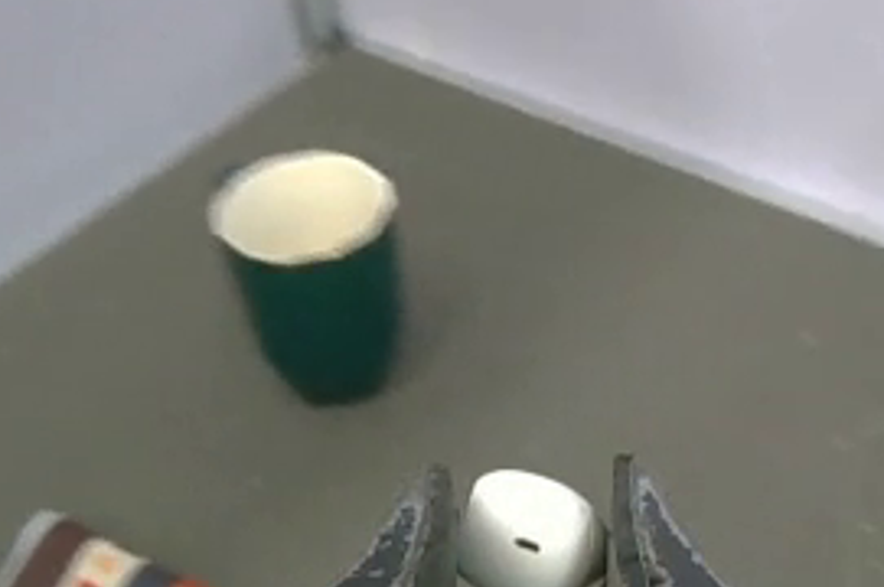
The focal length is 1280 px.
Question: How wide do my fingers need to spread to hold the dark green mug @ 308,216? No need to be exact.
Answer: Approx. 8 cm

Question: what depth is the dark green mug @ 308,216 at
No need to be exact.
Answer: Approx. 63 cm

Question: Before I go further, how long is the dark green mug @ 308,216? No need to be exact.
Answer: Approx. 13 cm

